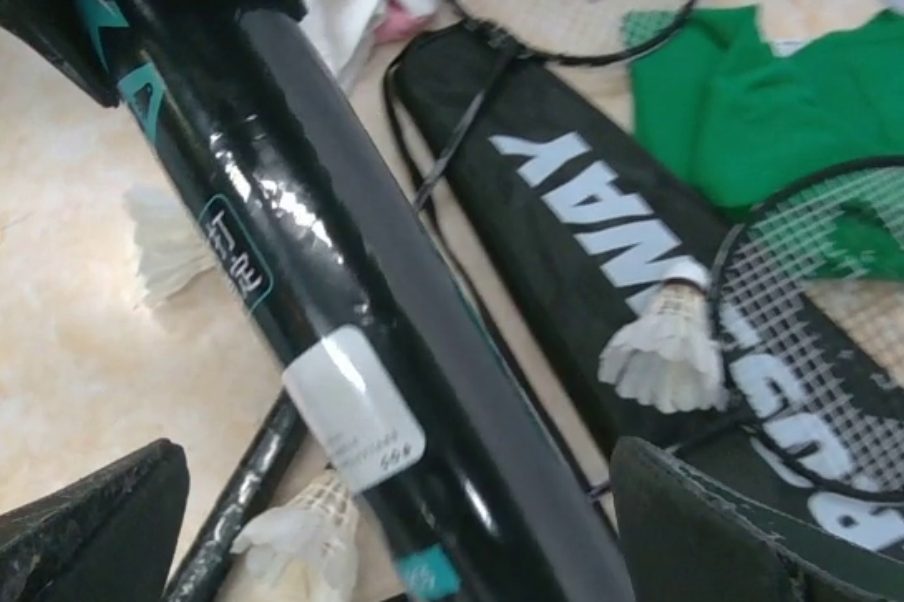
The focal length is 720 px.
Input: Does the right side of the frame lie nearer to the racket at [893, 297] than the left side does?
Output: yes
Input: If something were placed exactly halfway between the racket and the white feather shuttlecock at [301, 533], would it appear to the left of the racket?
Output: yes
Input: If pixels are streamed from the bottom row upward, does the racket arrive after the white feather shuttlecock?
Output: yes
